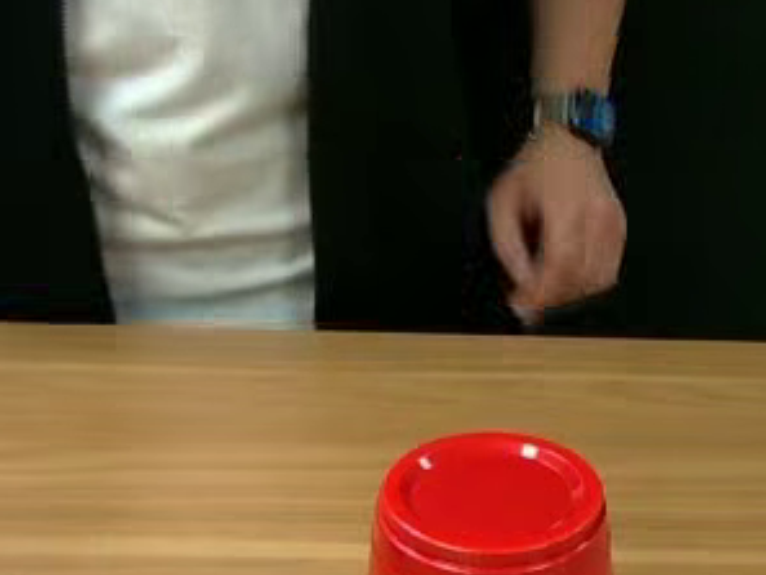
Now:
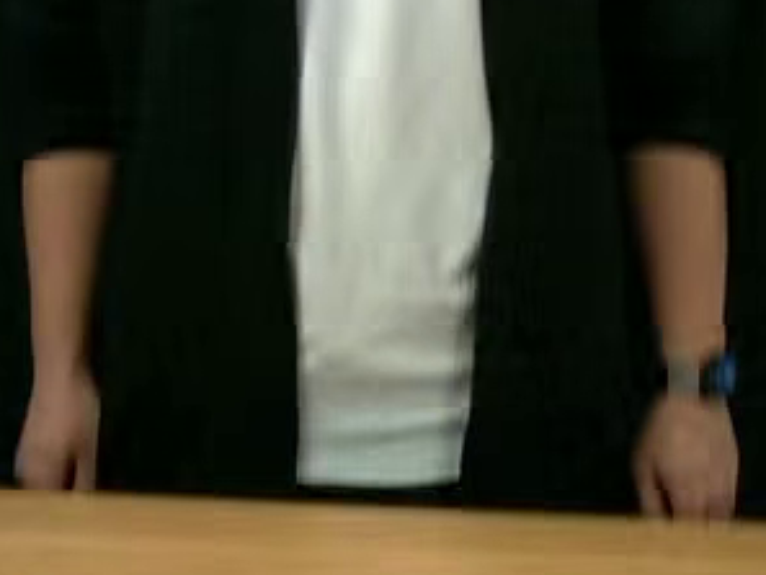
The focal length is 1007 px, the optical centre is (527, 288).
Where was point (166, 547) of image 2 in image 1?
[110, 373]
